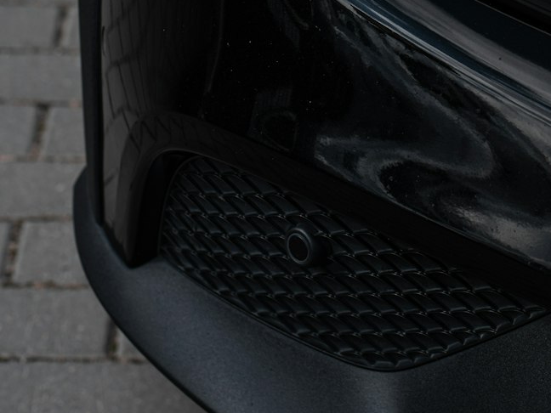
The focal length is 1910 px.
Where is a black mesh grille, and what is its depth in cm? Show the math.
Location: (343, 288)
Opposite edges: (167, 212), (499, 334)
Span in the image = sqrt((499 - 167)**2 + (334 - 212)**2) = 354 px
True span ~ 24.3 cm
Distance from the camera = focal length * true span / span in the image = 1910 * 24.3 / 354 = 131.1 cm
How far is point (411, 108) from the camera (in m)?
1.20
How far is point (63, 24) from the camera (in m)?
2.15
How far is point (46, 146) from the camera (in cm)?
196.6
